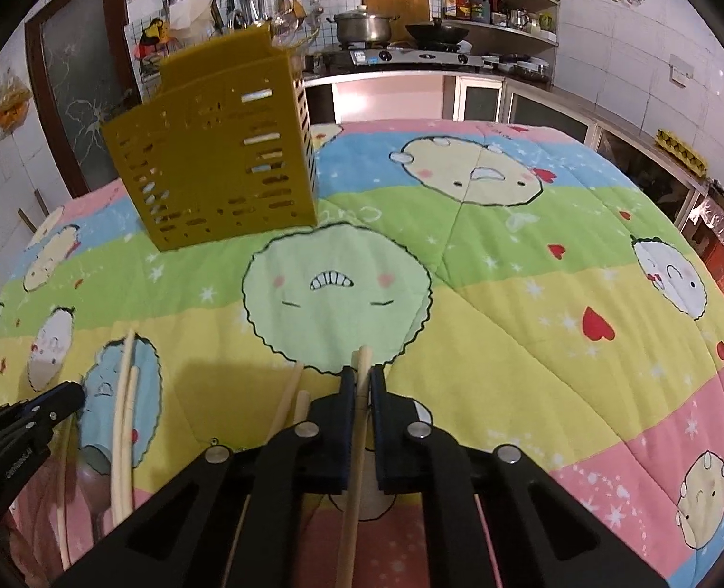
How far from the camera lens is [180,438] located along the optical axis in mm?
114

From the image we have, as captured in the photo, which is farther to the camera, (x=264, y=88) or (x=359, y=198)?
(x=359, y=198)

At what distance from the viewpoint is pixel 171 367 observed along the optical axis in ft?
0.461

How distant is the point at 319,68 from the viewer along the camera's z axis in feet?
3.469

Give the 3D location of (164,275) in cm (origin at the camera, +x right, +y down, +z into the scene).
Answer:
(-15.5, -1.5, 19.2)

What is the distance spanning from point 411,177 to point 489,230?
9.2cm

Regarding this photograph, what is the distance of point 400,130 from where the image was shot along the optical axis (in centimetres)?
31.9

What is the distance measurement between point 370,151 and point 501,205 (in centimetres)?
15.1

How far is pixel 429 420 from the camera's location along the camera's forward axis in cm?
11.6

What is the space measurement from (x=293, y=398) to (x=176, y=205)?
173mm

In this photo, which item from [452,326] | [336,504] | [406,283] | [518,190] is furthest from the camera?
[518,190]

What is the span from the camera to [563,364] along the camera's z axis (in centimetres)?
12.5

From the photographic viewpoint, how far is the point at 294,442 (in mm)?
68

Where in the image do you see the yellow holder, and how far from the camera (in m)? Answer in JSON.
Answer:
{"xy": [216, 161], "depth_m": 0.168}

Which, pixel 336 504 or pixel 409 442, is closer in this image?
pixel 409 442

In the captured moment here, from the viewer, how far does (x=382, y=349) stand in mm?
145

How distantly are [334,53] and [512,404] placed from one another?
138.9 cm

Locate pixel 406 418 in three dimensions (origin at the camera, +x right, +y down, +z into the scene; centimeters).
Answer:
(1.4, 3.9, 8.5)
